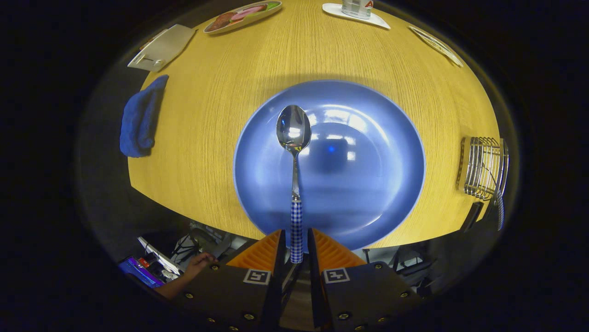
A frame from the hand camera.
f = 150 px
As the crow flies, the spoon near (294, 152) to the round wooden table near (207, 115) is 15 cm.
The estimated depth of the spoon near (294, 152) from the camera is 16 cm.
Looking through the camera, the round wooden table near (207, 115) is about 18 cm away.
